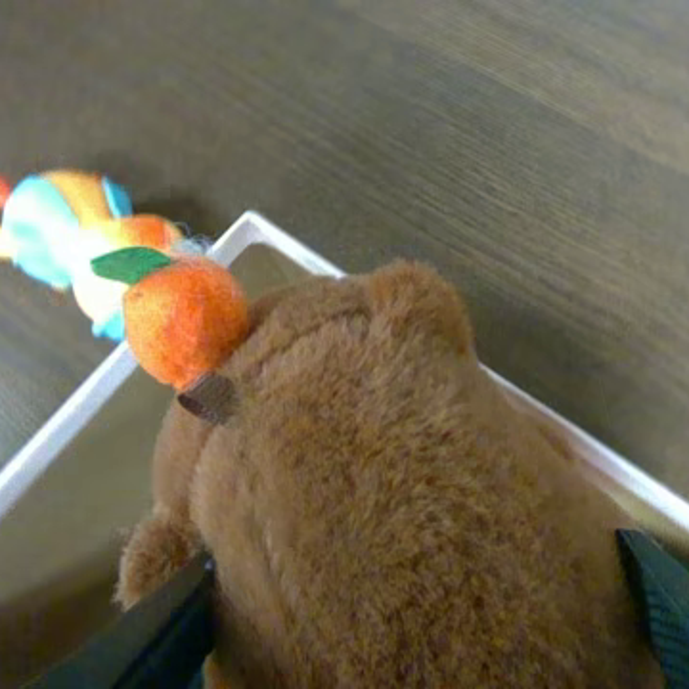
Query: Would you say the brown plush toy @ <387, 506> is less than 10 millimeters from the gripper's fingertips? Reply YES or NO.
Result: NO
